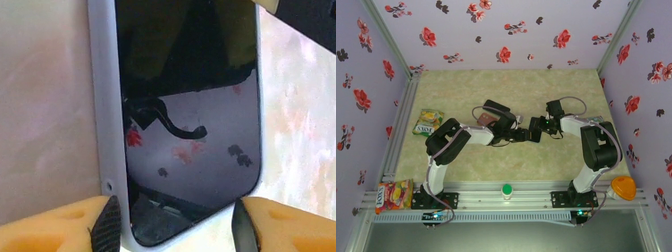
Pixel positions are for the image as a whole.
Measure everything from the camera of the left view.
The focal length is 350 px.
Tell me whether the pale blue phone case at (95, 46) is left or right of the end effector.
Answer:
left
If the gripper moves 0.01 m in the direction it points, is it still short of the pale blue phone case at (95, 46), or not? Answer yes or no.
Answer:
yes
